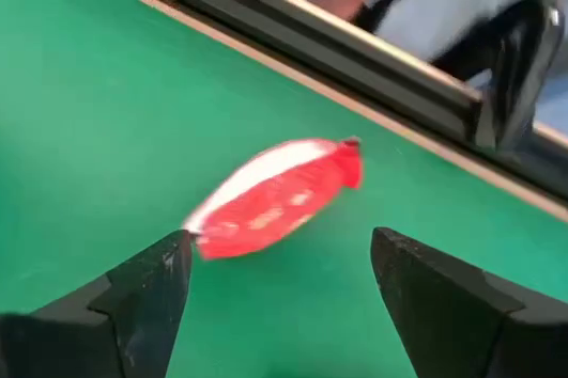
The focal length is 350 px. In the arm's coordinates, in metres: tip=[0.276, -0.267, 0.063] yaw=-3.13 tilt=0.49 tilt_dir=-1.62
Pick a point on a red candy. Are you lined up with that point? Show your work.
Red candy: pixel (286, 183)
Where the gripper would land: (266, 244)
Error right in the image ≈ 0.009 m
Error up in the image ≈ 0.028 m
Image right, in the arm's axes = (cos(yaw), sin(yaw)) = (cos(-3.13), sin(-3.13)) = (-1.000, -0.012)
Image up, in the arm's axes = (-sin(yaw), cos(yaw)) = (0.012, -1.000)
Move = error right × image right + error up × image up = 0.009 × (-1.000, -0.012) + 0.028 × (0.012, -1.000) = (-0.009, -0.028) m
New position = tip + move = (0.276, -0.267) + (-0.009, -0.028) = (0.267, -0.295) m
Length of the move = √((-0.009)² + (-0.028)²) = 0.029 m
Lined up (within 0.02 m)? 0.029 ≥ 0.02, so no
